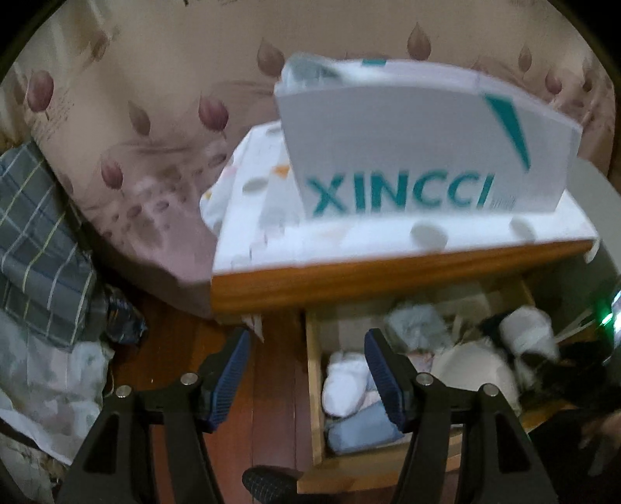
> How far from the camera would you say the spot at (398, 90) is?
1. 19.0 centimetres 2. 10.8 centimetres
2
> How far from the camera would you say the spot at (406, 392) is?
1. 3.4 centimetres 2. 6.7 centimetres 3. 1.7 centimetres
2
> How far from the camera would you say the spot at (507, 214) is?
1. 16.6 centimetres 2. 2.0 centimetres 3. 4.0 centimetres 4. 8.1 centimetres
1
> How far from the camera would you say the spot at (267, 368) is?
1. 61.1 centimetres 2. 36.0 centimetres
1
> How far from the camera would you say the spot at (444, 257) is?
1. 15.9 centimetres 2. 8.0 centimetres 3. 31.8 centimetres 4. 4.0 centimetres
1
